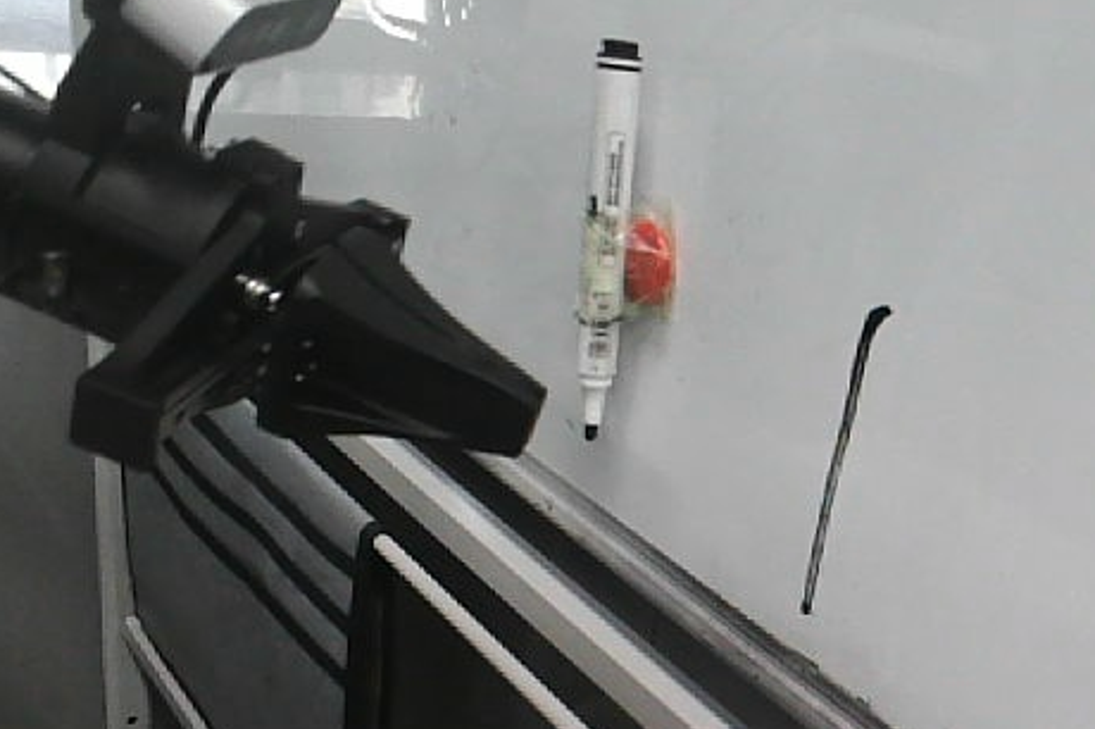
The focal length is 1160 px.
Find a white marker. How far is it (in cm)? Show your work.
Location: (601, 308)
Edges: (592, 439), (621, 40)
Size in the image = sqrt((621 - 592)**2 + (439 - 40)**2) = 400 px
Physical size ~ 13.9 cm
Depth = focal length * physical size / size in the image = 1160 * 13.9 / 400 = 40.3 cm
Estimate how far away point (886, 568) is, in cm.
35.7
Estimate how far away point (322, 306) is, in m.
0.315
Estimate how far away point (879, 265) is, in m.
0.340
